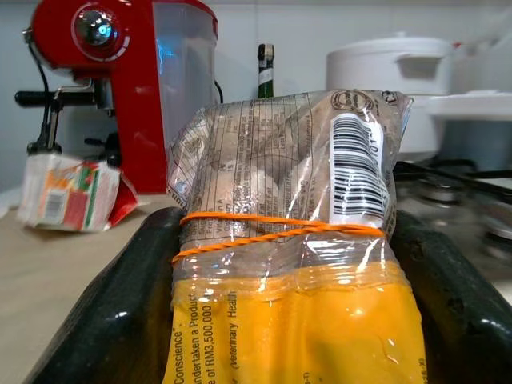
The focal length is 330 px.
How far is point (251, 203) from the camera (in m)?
0.075
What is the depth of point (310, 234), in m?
0.070
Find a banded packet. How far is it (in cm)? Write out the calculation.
Location: (70, 194)
Edges: (73, 230), (85, 161)
Span in the image = √((85 - 73)² + (230 - 161)²) = 70 px
True span ≈ 7.1 cm
Distance = focal length × true span / span in the image = 330 × 7.1 / 70 = 33.5 cm
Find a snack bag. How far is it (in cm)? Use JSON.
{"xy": [314, 306], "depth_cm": 6.2}
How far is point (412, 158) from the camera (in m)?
0.484
